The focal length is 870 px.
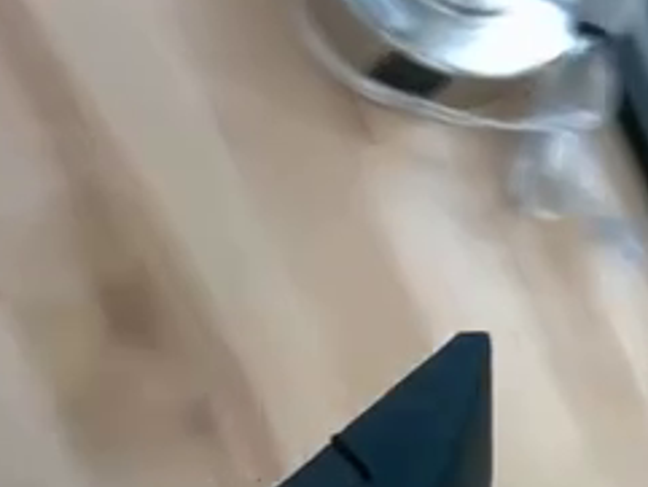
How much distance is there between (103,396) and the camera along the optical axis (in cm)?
29.5

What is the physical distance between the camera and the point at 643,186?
1.306 feet

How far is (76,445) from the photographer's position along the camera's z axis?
28.9 cm

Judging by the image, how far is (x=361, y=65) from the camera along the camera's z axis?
0.34 meters

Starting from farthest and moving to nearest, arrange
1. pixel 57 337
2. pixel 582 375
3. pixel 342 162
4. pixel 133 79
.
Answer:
pixel 582 375, pixel 342 162, pixel 133 79, pixel 57 337

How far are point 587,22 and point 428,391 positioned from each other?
31.0cm

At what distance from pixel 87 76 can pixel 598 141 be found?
22.0 centimetres

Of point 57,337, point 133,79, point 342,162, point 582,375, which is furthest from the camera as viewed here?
point 582,375

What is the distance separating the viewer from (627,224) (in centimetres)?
39.0

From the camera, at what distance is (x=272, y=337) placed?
320mm

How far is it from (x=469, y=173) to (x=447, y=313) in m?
0.06

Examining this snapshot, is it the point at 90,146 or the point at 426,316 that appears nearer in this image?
the point at 90,146

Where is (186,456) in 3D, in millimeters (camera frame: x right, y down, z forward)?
(-42, 69, 301)

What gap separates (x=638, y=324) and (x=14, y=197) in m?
0.26

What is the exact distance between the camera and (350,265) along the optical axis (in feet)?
1.10

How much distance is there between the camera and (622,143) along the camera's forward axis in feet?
1.31

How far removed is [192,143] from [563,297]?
0.17m

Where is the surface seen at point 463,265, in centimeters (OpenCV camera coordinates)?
(5.8, 0.9, 35.6)

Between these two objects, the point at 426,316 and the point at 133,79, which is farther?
the point at 426,316

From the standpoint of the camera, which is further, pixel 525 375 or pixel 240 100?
pixel 525 375

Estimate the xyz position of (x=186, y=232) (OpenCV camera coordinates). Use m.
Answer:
(-0.044, -0.004, 0.315)

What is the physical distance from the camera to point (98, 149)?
30.8 centimetres

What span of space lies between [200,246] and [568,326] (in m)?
0.16
